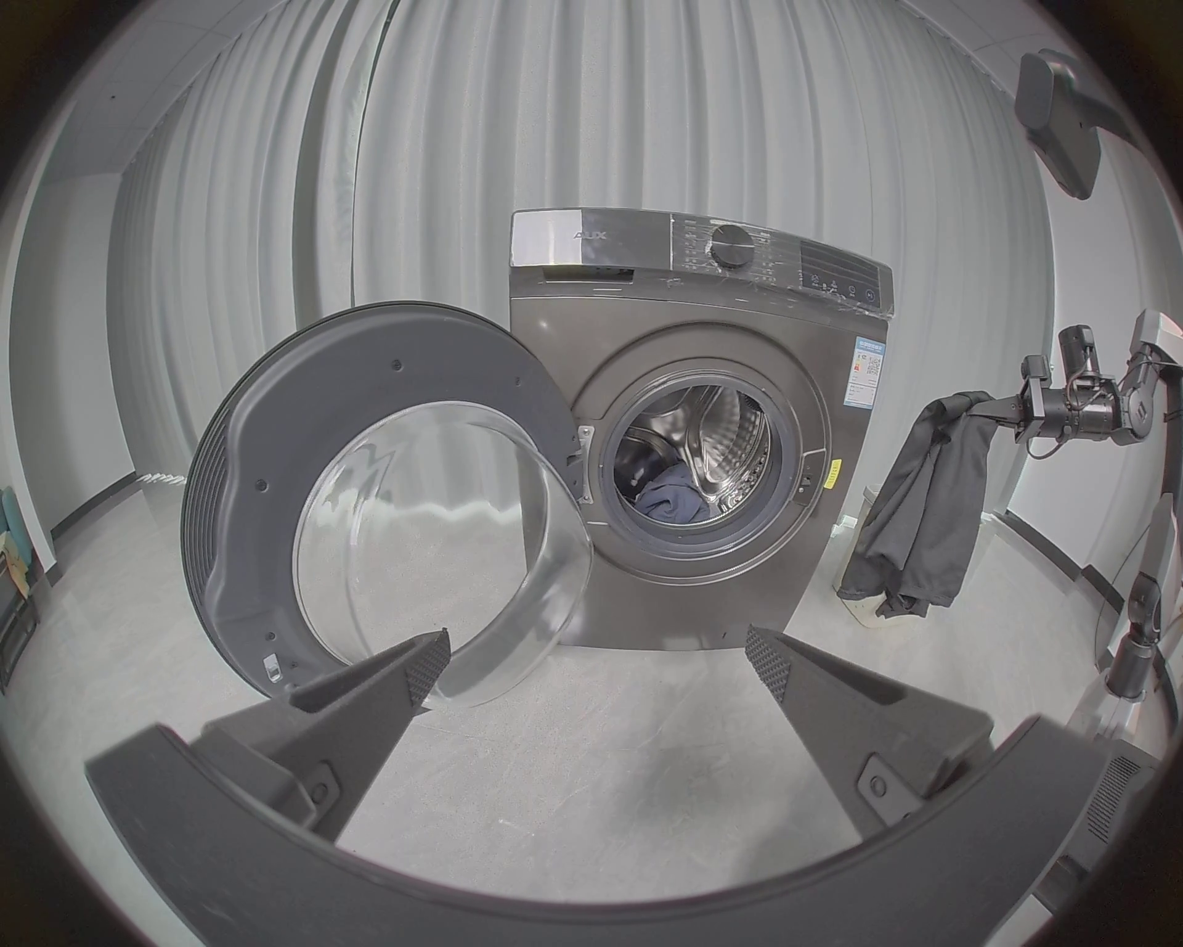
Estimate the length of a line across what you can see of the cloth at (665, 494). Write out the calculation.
Real size ≈ 10.9 cm
Endpoints: (656, 477), (680, 524)
Size in the image = √((680 − 656)² + (524 − 477)²) = 53 px
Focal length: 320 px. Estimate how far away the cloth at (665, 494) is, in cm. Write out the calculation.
Distance from the camera = focal length × real size ÷ size in the image = 320 × 10.9 ÷ 53 = 65.8 cm
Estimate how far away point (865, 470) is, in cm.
102.8
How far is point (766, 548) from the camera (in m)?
0.54
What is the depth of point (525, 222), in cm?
34.7
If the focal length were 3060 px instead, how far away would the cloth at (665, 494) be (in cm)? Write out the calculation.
Distance from the camera = focal length × real size ÷ size in the image = 3060 × 10.9 ÷ 53 = 629.3 cm
